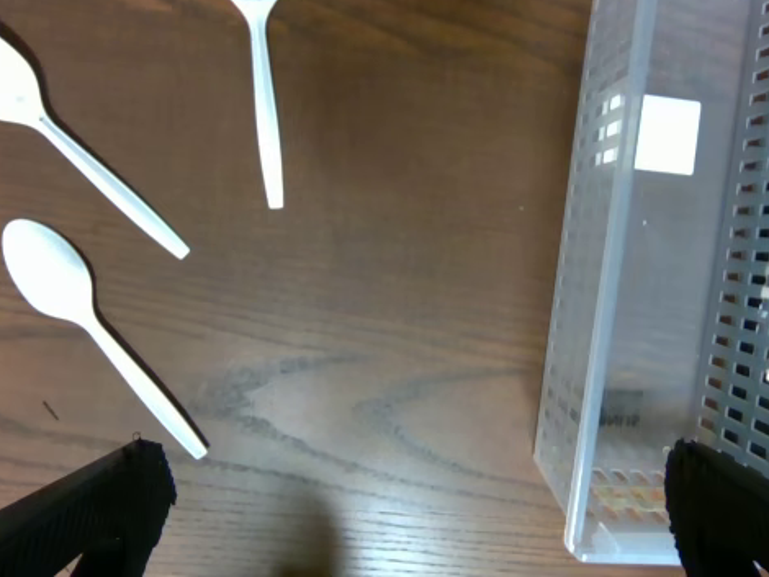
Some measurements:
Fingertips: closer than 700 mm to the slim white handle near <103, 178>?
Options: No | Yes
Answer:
Yes
